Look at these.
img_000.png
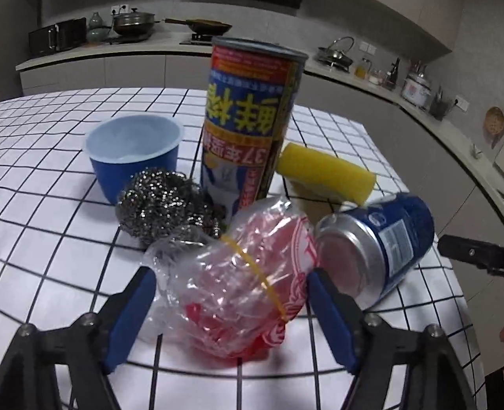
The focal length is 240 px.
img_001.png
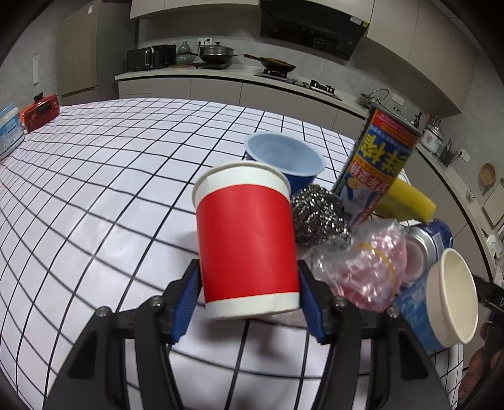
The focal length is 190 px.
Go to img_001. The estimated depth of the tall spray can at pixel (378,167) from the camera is 5.1 in.
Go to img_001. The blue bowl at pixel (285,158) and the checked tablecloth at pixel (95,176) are 9.6 in apart.
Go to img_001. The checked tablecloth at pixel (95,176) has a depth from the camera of 7.5 in.
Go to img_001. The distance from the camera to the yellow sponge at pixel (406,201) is 5.8 in.
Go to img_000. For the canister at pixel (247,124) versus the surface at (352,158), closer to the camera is the canister at pixel (247,124).
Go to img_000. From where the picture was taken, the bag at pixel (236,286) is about 4.0 in away.
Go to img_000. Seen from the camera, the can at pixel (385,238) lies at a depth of 4.8 in.
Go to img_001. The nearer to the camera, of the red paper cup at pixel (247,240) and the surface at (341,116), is the red paper cup at pixel (247,240).
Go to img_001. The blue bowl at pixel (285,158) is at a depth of 8.5 in.
